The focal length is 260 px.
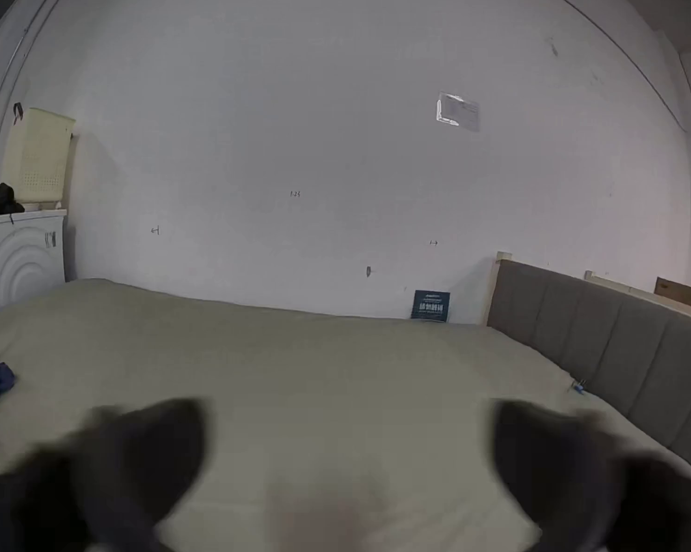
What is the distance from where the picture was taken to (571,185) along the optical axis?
3.637 ft

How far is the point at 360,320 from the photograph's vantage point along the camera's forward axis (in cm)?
102.8

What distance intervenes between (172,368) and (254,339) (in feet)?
0.89

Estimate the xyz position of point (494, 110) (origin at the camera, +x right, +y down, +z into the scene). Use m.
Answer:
(0.730, -0.822, 1.001)

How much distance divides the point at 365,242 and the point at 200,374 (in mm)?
790

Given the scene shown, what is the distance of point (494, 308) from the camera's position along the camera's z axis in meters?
1.04

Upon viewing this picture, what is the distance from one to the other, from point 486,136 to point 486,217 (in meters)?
0.40

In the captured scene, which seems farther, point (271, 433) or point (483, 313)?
point (483, 313)

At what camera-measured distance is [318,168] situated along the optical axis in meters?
1.00

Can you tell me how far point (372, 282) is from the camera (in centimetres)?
111.8

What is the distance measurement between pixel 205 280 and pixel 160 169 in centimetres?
55.3

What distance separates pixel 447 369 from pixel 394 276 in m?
0.52

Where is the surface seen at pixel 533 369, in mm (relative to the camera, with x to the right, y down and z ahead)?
(550, 276, 618)

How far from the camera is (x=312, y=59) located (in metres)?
0.89

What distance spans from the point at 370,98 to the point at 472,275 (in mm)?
927

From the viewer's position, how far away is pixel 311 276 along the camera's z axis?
108.6 centimetres

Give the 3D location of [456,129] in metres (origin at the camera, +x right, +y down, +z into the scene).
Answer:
(0.500, -0.669, 1.014)

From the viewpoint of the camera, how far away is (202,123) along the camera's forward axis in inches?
35.85

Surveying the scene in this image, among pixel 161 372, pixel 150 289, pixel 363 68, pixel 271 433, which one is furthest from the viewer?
pixel 150 289

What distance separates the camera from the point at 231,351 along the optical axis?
25.05 inches

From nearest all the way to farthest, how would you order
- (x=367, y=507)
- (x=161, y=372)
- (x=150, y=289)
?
1. (x=367, y=507)
2. (x=161, y=372)
3. (x=150, y=289)

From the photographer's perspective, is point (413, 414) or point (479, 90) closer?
point (413, 414)

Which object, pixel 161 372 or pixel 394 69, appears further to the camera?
pixel 394 69
